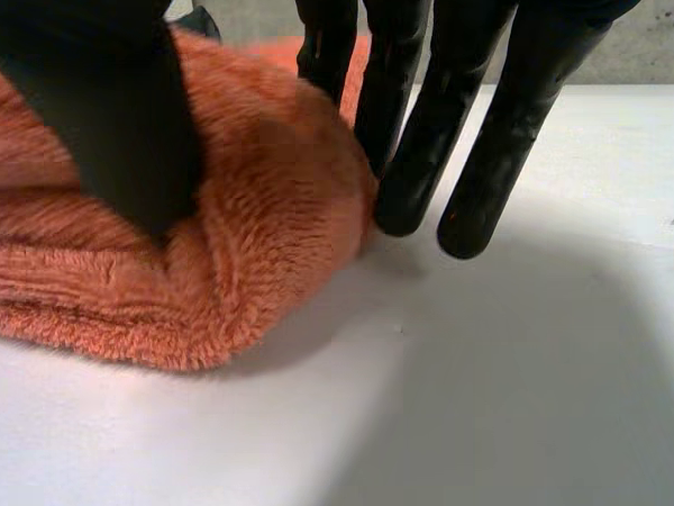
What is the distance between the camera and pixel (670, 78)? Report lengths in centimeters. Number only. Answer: 54.2
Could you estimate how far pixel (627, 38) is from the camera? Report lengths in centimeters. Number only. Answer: 54.8
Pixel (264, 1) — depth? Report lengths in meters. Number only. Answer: 0.789
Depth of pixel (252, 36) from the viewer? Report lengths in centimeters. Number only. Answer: 83.2
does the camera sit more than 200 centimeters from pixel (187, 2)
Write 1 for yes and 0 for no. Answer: 0
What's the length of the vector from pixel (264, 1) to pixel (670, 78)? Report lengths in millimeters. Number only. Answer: 639
